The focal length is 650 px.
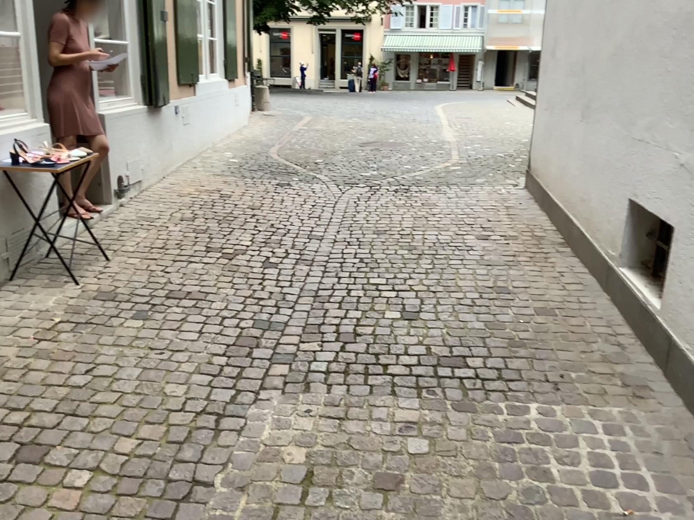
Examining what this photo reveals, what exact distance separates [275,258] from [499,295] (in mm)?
1456

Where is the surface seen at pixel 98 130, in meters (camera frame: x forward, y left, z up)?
(4.71, 1.82, 0.95)

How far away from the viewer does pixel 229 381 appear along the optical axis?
275 centimetres

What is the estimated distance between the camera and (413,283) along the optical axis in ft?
12.6

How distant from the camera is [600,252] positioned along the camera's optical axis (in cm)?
378

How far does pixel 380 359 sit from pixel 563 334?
94 centimetres

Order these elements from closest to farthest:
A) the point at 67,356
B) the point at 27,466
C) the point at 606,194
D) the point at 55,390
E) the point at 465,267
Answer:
the point at 27,466 → the point at 55,390 → the point at 67,356 → the point at 606,194 → the point at 465,267

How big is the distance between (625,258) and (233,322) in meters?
2.05

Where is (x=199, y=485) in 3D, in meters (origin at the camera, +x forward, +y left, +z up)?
(2.12, 0.48, -0.73)

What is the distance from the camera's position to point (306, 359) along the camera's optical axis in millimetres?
2946

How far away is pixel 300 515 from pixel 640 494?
3.54 feet

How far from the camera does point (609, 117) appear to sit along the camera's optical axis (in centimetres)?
386

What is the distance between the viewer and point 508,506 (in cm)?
202

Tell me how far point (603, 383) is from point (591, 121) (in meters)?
2.03

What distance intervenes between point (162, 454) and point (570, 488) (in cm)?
137

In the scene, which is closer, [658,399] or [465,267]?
[658,399]

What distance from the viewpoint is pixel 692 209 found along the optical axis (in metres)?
2.43

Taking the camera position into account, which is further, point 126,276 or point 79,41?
point 79,41

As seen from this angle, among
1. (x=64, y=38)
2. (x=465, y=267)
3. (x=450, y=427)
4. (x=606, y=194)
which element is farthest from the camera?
(x=64, y=38)

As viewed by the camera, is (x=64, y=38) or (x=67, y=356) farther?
(x=64, y=38)

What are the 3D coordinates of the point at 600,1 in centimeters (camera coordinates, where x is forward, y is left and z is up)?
(400, -156, 159)

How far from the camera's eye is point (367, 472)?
85.8 inches

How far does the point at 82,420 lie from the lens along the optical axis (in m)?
2.42
